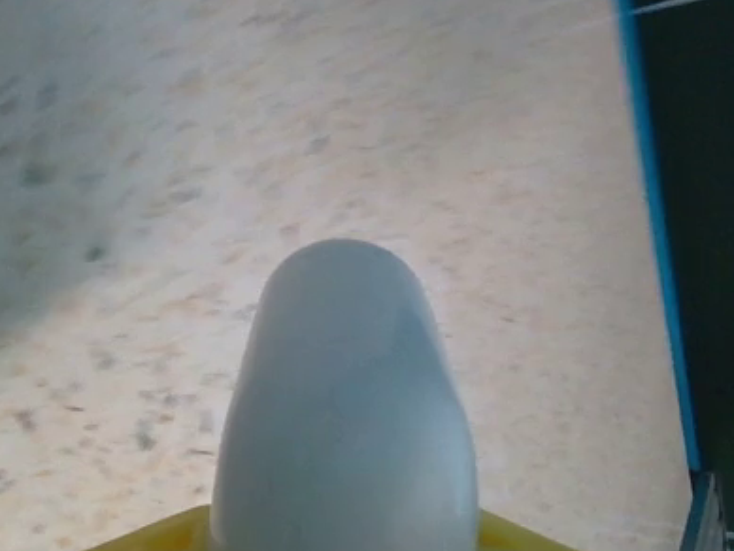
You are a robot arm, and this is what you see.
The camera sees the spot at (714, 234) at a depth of 20.7 in.
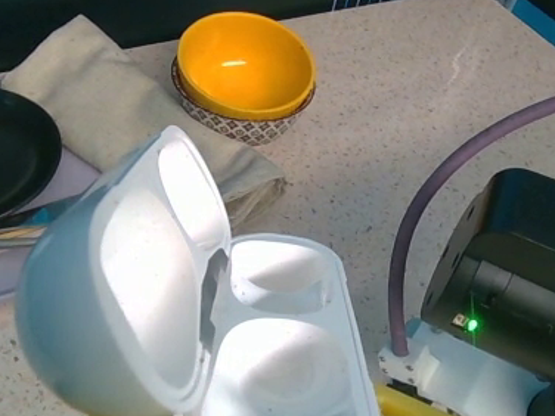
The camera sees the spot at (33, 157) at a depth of 17.3 in.
